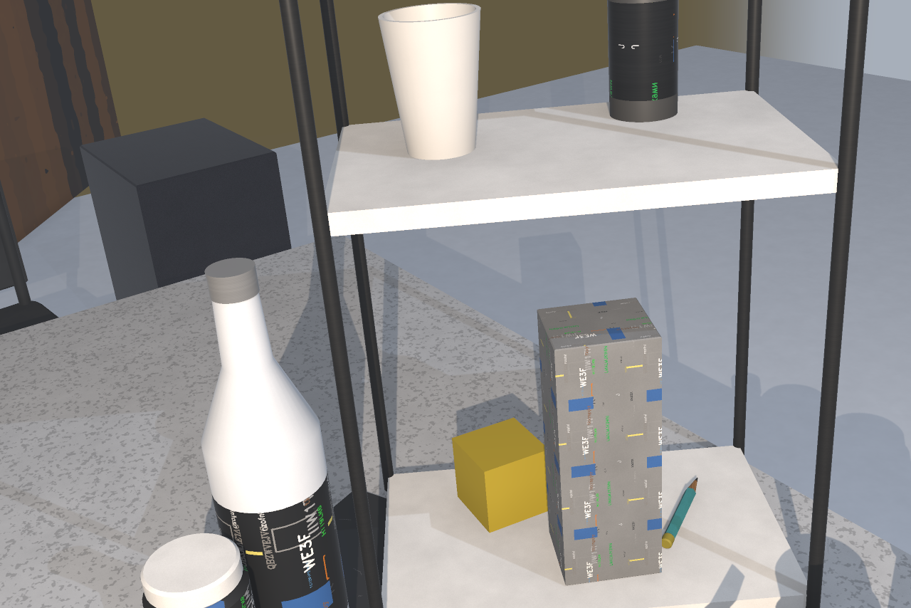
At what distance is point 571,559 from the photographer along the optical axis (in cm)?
76.4

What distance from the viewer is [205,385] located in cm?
113.9

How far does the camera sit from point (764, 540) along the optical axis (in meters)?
0.802

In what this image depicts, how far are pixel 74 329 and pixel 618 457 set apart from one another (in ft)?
2.690

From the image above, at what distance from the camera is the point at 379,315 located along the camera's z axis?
1.265m

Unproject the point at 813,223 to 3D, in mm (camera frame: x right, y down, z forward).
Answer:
(1297, -293, 3812)

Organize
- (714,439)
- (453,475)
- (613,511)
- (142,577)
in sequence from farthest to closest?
(714,439) → (453,475) → (613,511) → (142,577)

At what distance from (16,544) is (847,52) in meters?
0.759

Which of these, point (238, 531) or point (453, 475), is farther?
point (453, 475)

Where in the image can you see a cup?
[435, 75]

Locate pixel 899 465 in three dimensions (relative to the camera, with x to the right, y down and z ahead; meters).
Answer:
(1.027, 0.374, 2.428)

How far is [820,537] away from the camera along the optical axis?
718mm

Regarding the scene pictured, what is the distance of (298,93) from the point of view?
1.906ft

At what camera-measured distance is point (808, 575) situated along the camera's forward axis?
2.416ft

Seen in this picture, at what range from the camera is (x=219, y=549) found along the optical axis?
0.656 meters

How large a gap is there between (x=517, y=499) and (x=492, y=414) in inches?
7.93

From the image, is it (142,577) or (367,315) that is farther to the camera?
(367,315)

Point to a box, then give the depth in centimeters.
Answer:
(602, 438), 72.4 centimeters

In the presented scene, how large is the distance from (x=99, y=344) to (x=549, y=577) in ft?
2.299
